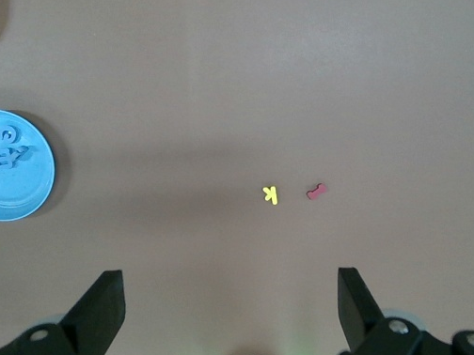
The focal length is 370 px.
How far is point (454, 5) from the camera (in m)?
0.601
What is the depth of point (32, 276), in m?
0.686
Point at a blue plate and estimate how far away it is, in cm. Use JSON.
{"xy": [3, 161], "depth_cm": 63.4}
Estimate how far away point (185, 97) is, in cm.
62.9
